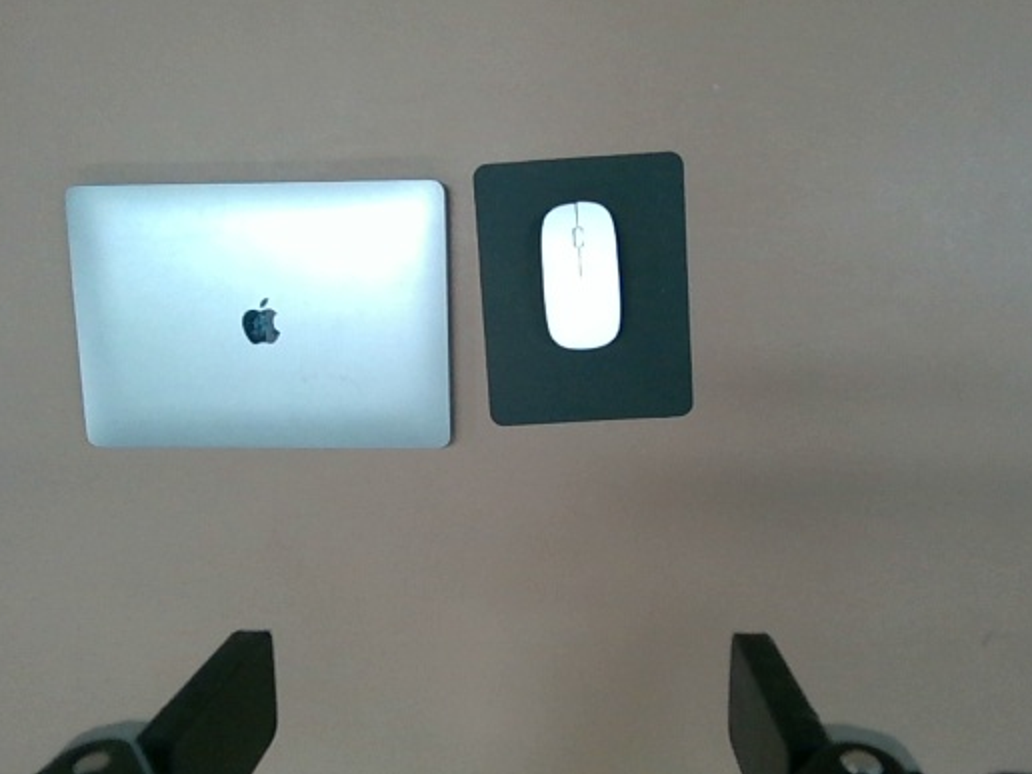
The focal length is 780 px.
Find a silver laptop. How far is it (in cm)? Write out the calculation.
Pixel: (271, 313)
Edges: (76, 319), (446, 313)
Apparent size = √((446 − 76)² + (319 − 313)²) = 370 px
True size ≈ 30.5 cm
Depth = focal length × true size / apparent size = 780 × 30.5 / 370 = 64.3 cm
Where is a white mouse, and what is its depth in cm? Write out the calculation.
Pixel: (577, 233)
Edges: (576, 202), (585, 348)
Apparent size = √((585 − 576)² + (348 − 202)²) = 146 px
True size ≈ 11.3 cm
Depth = focal length × true size / apparent size = 780 × 11.3 / 146 = 60.4 cm
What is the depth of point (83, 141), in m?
0.612
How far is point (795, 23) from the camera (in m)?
0.587
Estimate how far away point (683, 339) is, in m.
0.620
